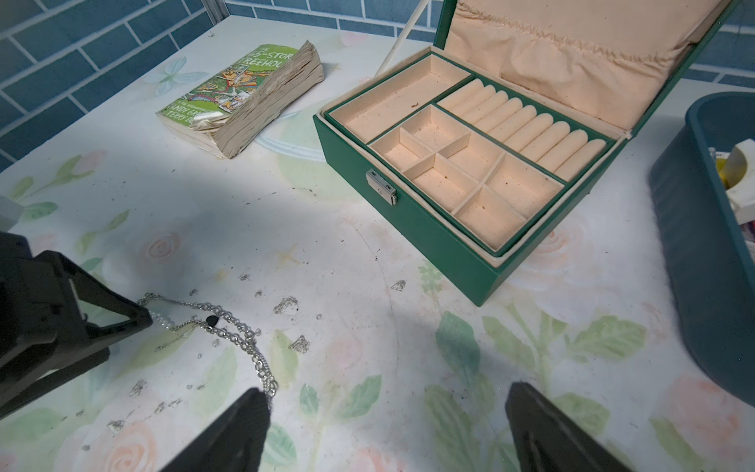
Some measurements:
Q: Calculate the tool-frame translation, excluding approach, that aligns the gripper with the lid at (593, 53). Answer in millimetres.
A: It's 187 mm to the right and 125 mm up in the gripper's frame.
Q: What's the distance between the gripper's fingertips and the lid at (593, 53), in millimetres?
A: 316 mm.
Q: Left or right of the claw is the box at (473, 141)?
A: Right, judging by the image.
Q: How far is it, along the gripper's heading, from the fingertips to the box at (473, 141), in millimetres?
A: About 203 mm.
